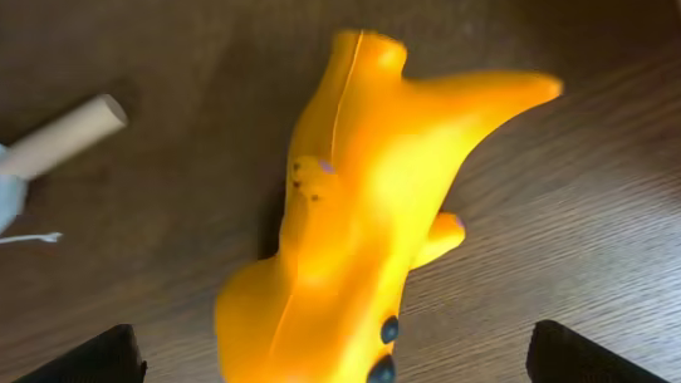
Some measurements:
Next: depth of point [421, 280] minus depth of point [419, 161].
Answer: The gap is 59 mm.
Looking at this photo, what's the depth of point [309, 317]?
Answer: Roughly 127 mm from the viewpoint.
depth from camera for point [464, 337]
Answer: Looks like 187 mm.
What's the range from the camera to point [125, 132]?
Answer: Around 192 mm.
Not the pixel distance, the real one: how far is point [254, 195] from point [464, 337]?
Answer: Around 118 mm, point to point.
